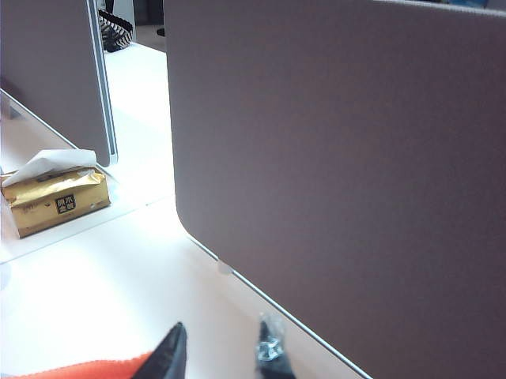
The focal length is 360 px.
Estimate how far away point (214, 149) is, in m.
0.400
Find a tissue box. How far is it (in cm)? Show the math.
Position in the image: (44, 201)
Edges: (50, 175), (66, 220)
Size in the image = √((66 - 50)² + (220 - 175)²) = 48 px
Real size ≈ 7.1 cm
Depth = focal length × real size / size in the image = 360 × 7.1 / 48 = 53.2 cm
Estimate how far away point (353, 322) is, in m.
0.343
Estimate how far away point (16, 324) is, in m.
0.395
